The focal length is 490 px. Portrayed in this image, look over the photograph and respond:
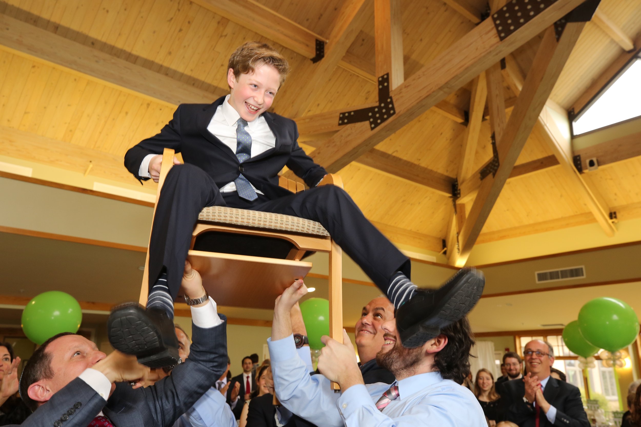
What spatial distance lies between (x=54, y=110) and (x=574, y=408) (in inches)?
210

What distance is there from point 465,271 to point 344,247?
1.45 feet

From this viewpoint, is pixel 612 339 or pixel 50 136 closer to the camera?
pixel 612 339

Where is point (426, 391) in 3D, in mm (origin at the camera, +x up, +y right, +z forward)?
(-439, 261, 1213)

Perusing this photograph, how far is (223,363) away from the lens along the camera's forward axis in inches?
54.9

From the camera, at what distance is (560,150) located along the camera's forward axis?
683cm

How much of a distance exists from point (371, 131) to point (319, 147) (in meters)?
0.65

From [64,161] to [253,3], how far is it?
2780 mm

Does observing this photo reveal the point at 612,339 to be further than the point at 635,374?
No

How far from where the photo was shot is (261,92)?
1.55 m

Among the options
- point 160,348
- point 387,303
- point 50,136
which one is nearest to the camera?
point 160,348

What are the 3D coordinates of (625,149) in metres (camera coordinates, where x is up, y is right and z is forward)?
(0.84, 4.01, 6.47)

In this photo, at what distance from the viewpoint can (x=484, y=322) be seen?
9586 mm

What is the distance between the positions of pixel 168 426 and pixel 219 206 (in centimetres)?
64

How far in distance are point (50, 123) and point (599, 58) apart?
700 centimetres

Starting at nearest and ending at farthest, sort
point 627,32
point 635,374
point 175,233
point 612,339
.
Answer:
point 175,233, point 612,339, point 627,32, point 635,374

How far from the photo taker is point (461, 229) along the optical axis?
8.40 m

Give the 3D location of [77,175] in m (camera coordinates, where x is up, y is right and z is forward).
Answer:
(0.44, -2.79, 5.65)

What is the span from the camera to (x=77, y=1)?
4.40 meters

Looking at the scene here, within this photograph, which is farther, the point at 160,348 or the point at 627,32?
the point at 627,32

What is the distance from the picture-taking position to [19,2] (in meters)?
4.26

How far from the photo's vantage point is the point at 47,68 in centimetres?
480

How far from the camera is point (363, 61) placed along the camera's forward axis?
5.81m
